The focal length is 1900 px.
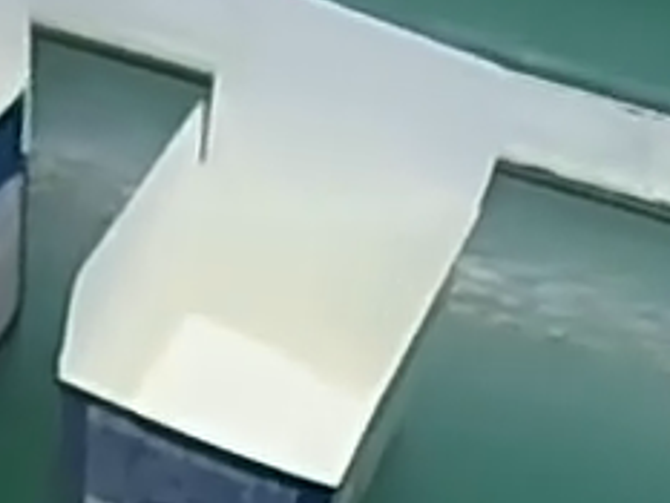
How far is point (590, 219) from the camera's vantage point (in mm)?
656

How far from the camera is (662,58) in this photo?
2.504ft

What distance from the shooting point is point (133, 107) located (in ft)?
1.863

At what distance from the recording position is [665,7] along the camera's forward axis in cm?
75.9

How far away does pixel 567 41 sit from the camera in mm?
779

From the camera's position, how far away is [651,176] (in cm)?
67.7

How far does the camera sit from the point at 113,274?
511 millimetres
